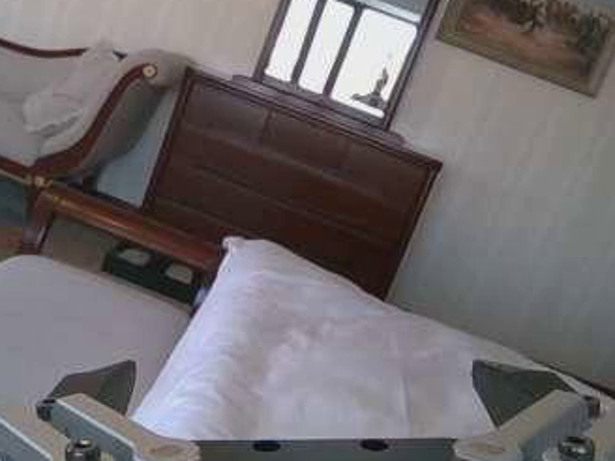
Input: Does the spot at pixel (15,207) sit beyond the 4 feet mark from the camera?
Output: Yes.
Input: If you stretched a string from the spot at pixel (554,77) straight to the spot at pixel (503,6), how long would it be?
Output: It's about 1.3 feet.
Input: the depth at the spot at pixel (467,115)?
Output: I'd say 11.7 feet.
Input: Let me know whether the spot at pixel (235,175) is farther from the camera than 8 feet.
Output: Yes.
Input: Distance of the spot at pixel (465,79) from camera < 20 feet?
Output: Yes.
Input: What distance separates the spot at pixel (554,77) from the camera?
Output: Depth: 11.5 feet.
